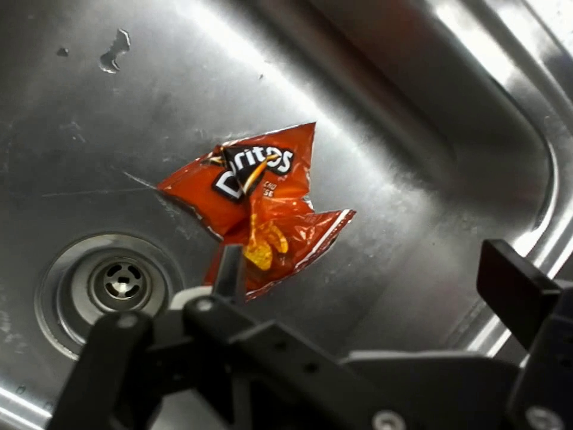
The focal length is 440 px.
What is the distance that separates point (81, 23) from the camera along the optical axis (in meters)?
0.314

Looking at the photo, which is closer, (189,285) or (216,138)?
(216,138)

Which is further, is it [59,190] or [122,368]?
[59,190]

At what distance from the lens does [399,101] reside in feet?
1.155

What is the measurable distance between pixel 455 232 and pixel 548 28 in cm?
15.6

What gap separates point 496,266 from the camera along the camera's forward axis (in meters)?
0.149

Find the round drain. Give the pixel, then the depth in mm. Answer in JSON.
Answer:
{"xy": [124, 287], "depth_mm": 388}

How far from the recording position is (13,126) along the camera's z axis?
0.319m

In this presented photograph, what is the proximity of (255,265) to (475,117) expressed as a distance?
18.5 centimetres

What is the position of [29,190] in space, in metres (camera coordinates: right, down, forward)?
(-0.197, -0.019, 0.331)

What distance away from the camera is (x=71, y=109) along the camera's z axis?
0.325 meters

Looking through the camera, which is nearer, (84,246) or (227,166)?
(227,166)

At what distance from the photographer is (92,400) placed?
0.080 m

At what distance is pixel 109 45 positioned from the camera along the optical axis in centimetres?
32.1

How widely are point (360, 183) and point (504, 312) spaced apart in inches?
9.59

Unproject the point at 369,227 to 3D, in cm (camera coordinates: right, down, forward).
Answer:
(7.4, 1.1, 39.1)

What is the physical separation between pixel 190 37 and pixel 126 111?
75mm

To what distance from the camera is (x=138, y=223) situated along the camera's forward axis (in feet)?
1.165
